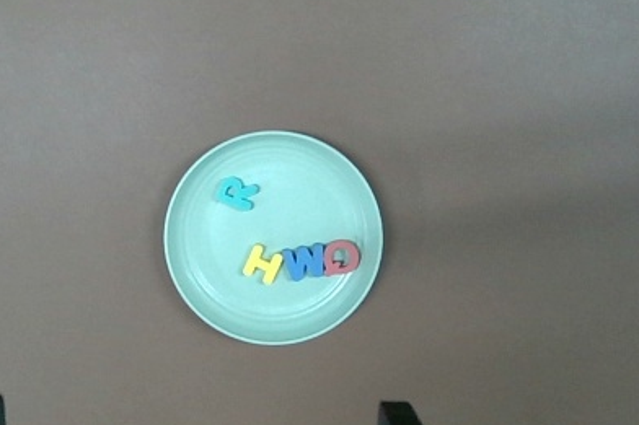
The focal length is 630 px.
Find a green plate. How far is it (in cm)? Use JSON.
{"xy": [317, 199], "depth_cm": 59.4}
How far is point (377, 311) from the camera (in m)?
0.608
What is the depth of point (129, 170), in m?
0.603
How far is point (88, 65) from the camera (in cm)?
59.2
